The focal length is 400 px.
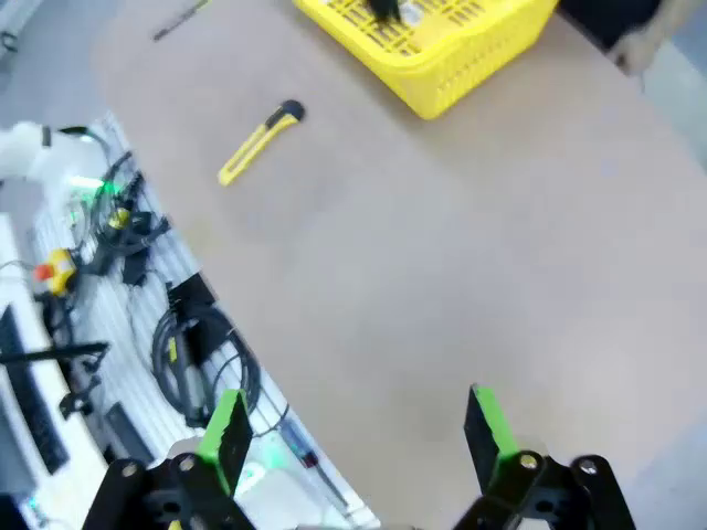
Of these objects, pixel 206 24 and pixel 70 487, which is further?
pixel 70 487

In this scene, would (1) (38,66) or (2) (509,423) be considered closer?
(2) (509,423)

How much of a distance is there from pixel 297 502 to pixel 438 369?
1.082 ft

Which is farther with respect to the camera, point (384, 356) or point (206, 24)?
point (206, 24)

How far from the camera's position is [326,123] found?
47.5cm

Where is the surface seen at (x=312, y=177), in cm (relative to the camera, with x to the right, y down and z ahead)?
(-5.1, -12.1, 47.8)

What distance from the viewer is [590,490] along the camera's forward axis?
7.5cm

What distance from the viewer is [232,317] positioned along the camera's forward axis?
0.501 m

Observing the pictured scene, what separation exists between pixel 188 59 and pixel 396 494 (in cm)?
70.0

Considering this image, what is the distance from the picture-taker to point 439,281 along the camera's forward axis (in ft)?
1.428

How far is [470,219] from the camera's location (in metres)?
0.428

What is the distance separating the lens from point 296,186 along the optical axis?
0.483 metres

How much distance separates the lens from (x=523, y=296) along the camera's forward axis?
0.410m

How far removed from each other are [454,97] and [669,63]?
57.84 inches

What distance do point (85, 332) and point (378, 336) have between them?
0.712m

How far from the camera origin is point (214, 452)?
9.9cm

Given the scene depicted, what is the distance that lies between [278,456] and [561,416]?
1.438 ft

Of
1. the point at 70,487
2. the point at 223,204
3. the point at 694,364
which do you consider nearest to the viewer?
the point at 694,364

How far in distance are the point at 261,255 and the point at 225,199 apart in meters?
0.096

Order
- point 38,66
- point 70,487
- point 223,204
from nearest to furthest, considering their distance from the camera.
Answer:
point 223,204 → point 70,487 → point 38,66

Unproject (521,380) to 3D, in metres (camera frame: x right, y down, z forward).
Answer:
(0.185, 0.114, 0.407)

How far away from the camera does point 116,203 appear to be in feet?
2.337

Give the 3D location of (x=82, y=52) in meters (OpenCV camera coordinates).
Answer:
(-1.809, -1.494, 1.928)
